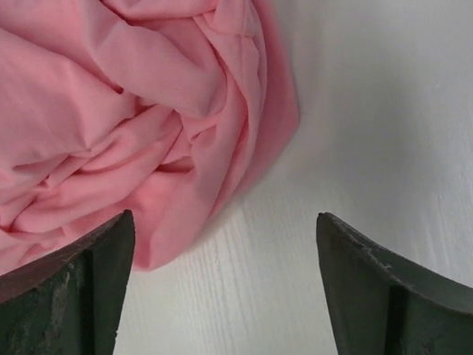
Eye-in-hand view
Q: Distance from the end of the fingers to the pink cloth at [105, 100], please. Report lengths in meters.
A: approx 0.079 meters
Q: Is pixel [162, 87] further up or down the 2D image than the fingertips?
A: up
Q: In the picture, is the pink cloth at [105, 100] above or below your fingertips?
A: above
